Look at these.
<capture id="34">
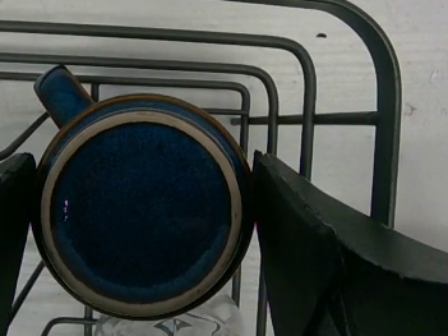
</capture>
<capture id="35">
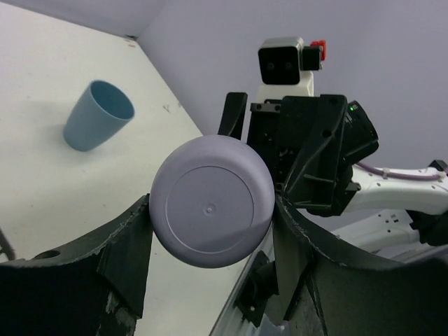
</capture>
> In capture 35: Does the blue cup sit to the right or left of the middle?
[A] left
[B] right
[A]
